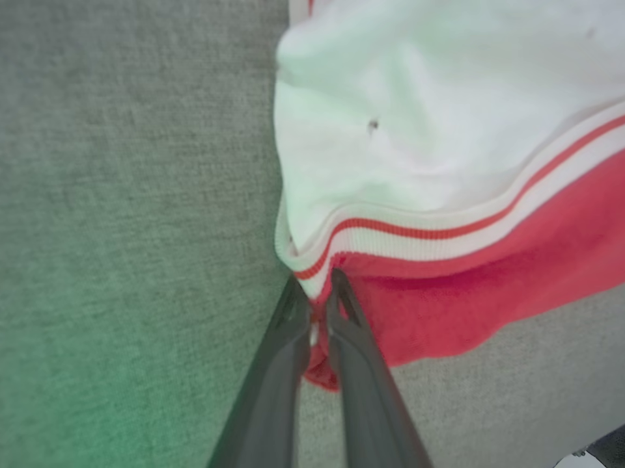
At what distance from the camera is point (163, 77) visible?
0.069 metres

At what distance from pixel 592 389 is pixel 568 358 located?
0.043 metres

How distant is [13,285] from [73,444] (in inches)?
1.88

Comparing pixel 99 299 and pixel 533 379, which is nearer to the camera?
pixel 99 299

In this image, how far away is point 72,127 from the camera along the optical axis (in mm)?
67

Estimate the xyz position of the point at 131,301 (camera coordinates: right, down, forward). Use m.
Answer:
(-0.045, 0.017, 0.080)

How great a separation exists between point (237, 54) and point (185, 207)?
38mm

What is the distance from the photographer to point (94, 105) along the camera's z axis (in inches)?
2.65

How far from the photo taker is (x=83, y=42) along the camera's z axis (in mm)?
64

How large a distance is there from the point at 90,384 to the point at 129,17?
0.088 m

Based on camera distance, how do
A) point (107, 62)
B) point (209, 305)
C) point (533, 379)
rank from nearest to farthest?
point (107, 62) < point (209, 305) < point (533, 379)

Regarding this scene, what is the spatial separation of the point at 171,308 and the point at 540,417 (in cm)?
18.8

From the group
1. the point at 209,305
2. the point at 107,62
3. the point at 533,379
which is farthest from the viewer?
the point at 533,379

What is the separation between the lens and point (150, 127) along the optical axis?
0.234 feet

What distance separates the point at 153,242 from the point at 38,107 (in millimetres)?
36

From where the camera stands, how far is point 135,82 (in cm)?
6.8

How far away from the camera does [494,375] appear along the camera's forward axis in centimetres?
13.5

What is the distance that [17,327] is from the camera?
0.074 meters

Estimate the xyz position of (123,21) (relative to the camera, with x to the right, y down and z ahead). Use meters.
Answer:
(-0.039, -0.044, 0.064)

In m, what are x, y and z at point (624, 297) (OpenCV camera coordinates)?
(0.154, 0.032, 0.147)

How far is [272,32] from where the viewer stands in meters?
0.073

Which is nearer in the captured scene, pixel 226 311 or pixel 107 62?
pixel 107 62

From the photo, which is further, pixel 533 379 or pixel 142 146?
pixel 533 379
